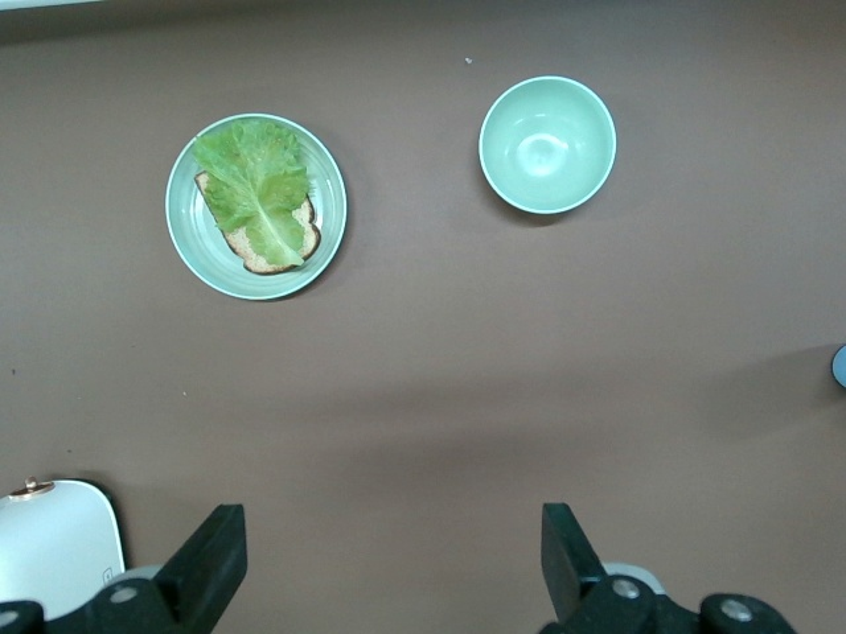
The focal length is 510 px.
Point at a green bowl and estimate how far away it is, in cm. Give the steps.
Position in the image: (547, 139)
Endpoints: (547, 75), (547, 213)
Size in the image = 213 - 75 = 138 px
Real size: about 13.4 cm
Depth = focal length * real size / size in the image = 510 * 13.4 / 138 = 49.5 cm
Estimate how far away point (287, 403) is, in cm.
59.1
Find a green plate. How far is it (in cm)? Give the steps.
Position in the image: (201, 245)
Endpoints: (165, 206), (346, 206)
Size in the image = 346 - 165 = 181 px
Real size: about 19.8 cm
Depth = focal length * real size / size in the image = 510 * 19.8 / 181 = 55.8 cm
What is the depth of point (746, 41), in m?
0.54
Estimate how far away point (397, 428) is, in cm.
58.8
